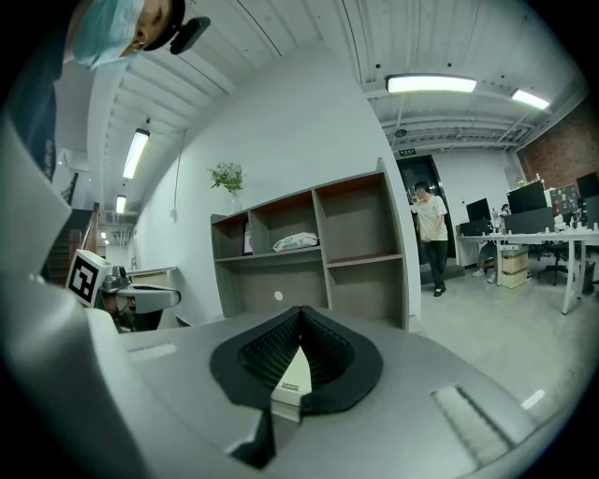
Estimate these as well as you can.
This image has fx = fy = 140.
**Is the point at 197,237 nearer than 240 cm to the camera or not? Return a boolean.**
true

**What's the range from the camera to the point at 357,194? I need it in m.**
0.558 m

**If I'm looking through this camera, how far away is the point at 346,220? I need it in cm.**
57.5 cm

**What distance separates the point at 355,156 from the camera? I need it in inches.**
22.3 in

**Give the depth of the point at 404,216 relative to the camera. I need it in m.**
0.487 m

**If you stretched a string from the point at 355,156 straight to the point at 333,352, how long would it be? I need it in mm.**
698 mm

